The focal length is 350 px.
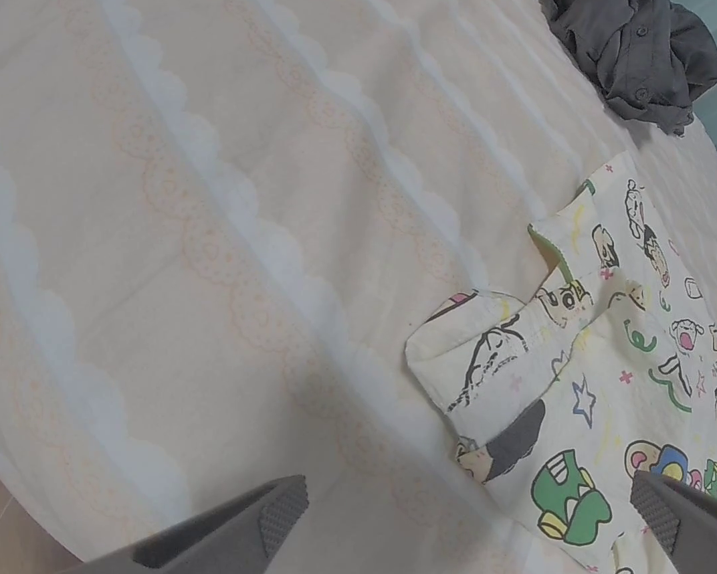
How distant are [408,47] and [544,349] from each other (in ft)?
0.656

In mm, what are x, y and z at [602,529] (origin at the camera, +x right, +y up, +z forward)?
(109, -118, 114)

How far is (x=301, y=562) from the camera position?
10.0 centimetres

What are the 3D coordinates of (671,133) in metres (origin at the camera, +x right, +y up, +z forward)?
(0.532, 0.298, 0.428)

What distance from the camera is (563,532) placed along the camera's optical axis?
112 mm

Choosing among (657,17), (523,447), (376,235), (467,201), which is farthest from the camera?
(657,17)

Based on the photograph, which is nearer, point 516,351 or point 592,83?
point 516,351

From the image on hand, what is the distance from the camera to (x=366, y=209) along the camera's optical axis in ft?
0.496

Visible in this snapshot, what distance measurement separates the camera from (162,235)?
0.393 ft

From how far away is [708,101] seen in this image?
0.785 m

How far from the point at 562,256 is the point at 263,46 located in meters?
0.197

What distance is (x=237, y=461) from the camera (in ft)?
0.345

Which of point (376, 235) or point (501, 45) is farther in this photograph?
point (501, 45)

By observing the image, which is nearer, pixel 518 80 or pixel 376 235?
pixel 376 235

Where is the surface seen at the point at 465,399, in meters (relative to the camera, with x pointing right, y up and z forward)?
(0.038, -0.041, 0.119)

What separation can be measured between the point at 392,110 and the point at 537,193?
0.105m

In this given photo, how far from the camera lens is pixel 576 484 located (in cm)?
12.4

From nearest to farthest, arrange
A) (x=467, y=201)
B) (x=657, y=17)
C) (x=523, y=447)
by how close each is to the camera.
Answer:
1. (x=523, y=447)
2. (x=467, y=201)
3. (x=657, y=17)

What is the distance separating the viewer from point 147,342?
0.109m

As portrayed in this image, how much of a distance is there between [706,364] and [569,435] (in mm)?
267

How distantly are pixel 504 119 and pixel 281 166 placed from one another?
0.528 ft

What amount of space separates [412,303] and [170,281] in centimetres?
9.0

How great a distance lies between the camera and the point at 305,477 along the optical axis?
10.9cm
